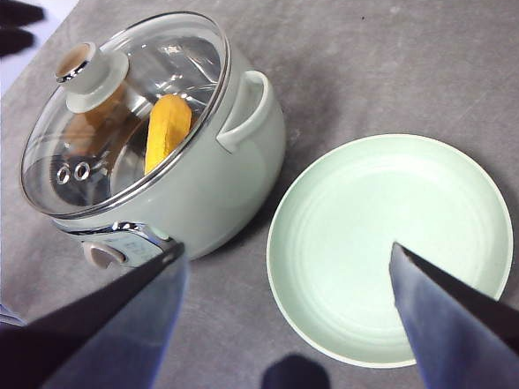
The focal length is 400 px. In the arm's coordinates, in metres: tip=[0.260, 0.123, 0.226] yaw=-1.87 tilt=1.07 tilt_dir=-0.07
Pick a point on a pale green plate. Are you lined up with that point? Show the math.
Pale green plate: pixel (383, 190)
Going straight down, the gripper lands at: (389, 371)
Gap right in the picture ≈ 0.016 m
Gap up in the picture ≈ 0.154 m
Picture right, in the arm's axes = (cos(yaw), sin(yaw)) = (cos(-1.87), sin(-1.87)) = (-0.295, -0.956)
Picture up, in the arm's axes = (-sin(yaw), cos(yaw)) = (0.956, -0.295)
Move = gap right × picture right + gap up × picture up = 0.016 × (-0.295, -0.956) + 0.154 × (0.956, -0.295) = (0.143, -0.061) m
Goal = tip + move = (0.260, 0.123) + (0.143, -0.061) = (0.403, 0.062) m
Length of the move = √(0.143² + (-0.061)²) = 0.155 m
Lined up (within 0.02 m)? 0.155 ≥ 0.02, so no
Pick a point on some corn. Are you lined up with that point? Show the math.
Corn: pixel (171, 115)
Going straight down, the gripper lands at: (389, 371)
Gap right in the picture ≈ -0.189 m
Gap up in the picture ≈ 0.257 m
Picture right, in the arm's axes = (cos(yaw), sin(yaw)) = (cos(-1.87), sin(-1.87)) = (-0.295, -0.956)
Picture up, in the arm's axes = (-sin(yaw), cos(yaw)) = (0.956, -0.295)
Move = gap right × picture right + gap up × picture up = -0.189 × (-0.295, -0.956) + 0.257 × (0.956, -0.295) = (0.301, 0.105) m
Goal = tip + move = (0.260, 0.123) + (0.301, 0.105) = (0.561, 0.228) m
Length of the move = √(0.301² + 0.105²) = 0.319 m
Lined up (within 0.02 m)? 0.319 ≥ 0.02, so no
